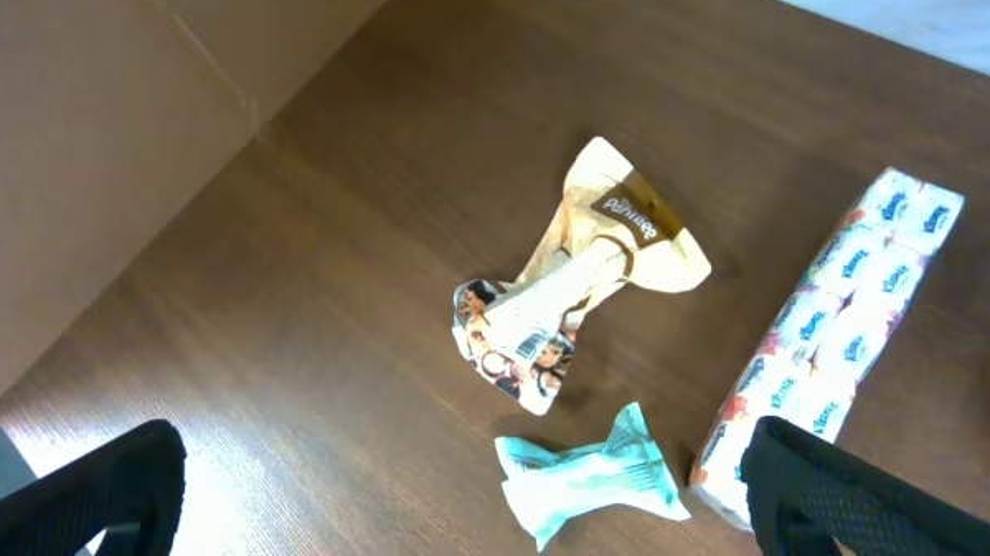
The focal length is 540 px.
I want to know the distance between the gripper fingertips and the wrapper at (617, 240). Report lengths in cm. 35.5 centimetres
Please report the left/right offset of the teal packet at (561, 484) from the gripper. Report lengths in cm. right by 5.4 centimetres
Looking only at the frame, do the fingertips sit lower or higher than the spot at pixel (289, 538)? higher
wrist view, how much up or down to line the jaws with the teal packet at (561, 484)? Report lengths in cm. down by 23.0 centimetres
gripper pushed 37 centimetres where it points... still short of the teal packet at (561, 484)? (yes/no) no
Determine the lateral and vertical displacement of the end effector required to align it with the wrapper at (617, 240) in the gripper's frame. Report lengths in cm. right by 10.7 centimetres and down by 10.2 centimetres
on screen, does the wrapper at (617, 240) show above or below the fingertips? above
